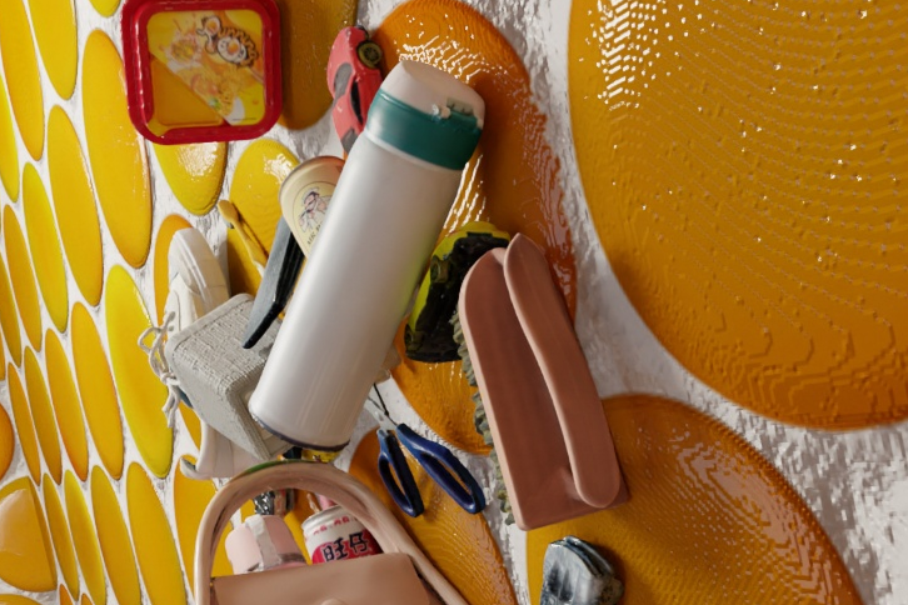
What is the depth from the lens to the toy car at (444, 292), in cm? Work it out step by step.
Edge pixels: (481, 222), (422, 362)
Physical size across the line of sight ≈ 8.7 cm
Size in the image = sqrt((481 - 422)^2 + (362 - 222)^2) = 152 px
Focal length ≈ 1150 px
Distance from the camera = focal length * physical size / size in the image = 1150 * 8.7 / 152 = 65.8 cm
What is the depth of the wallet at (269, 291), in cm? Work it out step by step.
Edge pixels: (286, 221), (245, 349)
Physical size across the line of sight ≈ 9.9 cm
Size in the image = sqrt((286 - 245)^2 + (349 - 221)^2) = 134 px
Distance from the camera = focal length * physical size / size in the image = 1150 * 9.9 / 134 = 85.0 cm
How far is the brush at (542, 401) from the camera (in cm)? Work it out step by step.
Edge pixels: (495, 248), (572, 519)
Physical size across the line of sight ≈ 14.4 cm
Size in the image = sqrt((572 - 495)^2 + (519 - 248)^2) = 282 px
Distance from the camera = focal length * physical size / size in the image = 1150 * 14.4 / 282 = 58.7 cm
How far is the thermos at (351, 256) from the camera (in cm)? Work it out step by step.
Edge pixels: (443, 70), (287, 442)
Physical size across the line of sight ≈ 23.3 cm
Size in the image = sqrt((443 - 287)^2 + (442 - 70)^2) = 403 px
Distance from the camera = focal length * physical size / size in the image = 1150 * 23.3 / 403 = 66.5 cm
